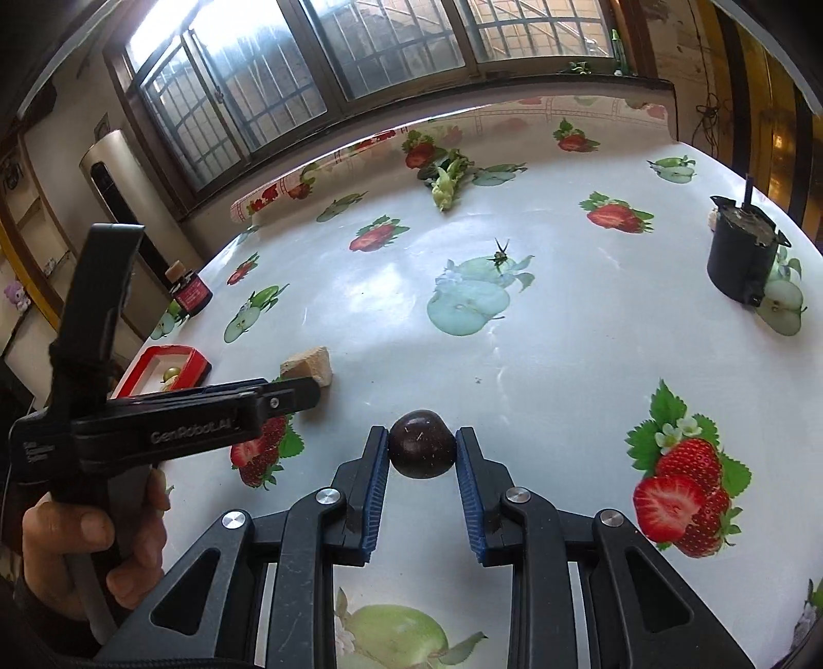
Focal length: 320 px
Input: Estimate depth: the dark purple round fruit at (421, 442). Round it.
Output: The dark purple round fruit at (421, 442) sits about 0.11 m away.
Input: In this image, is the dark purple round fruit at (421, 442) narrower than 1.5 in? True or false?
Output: true
